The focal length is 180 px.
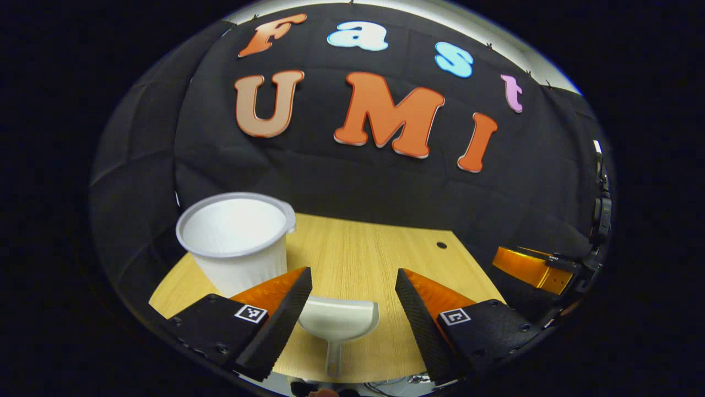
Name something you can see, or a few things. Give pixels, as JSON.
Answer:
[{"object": "dustpan", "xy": [339, 322]}, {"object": "desktop", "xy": [364, 247]}, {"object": "white garbage bin", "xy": [237, 242]}]

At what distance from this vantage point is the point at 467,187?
44.6 centimetres

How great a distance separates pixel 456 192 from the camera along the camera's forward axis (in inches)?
18.24

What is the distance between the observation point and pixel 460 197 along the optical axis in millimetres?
466
